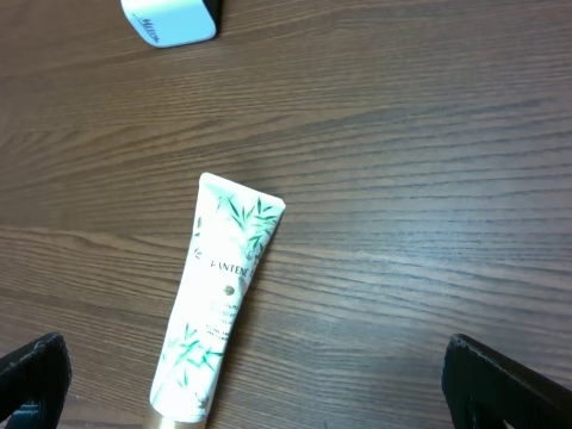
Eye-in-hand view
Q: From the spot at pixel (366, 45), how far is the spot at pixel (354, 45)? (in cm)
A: 1.0 centimeters
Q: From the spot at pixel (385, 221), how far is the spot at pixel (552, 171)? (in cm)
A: 11.6 centimeters
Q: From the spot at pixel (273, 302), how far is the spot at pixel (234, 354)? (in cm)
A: 5.6 centimeters
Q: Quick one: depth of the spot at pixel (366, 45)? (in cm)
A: 34.6 centimeters
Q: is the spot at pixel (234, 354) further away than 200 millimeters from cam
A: yes
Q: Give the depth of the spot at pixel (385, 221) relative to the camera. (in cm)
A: 30.8 centimeters
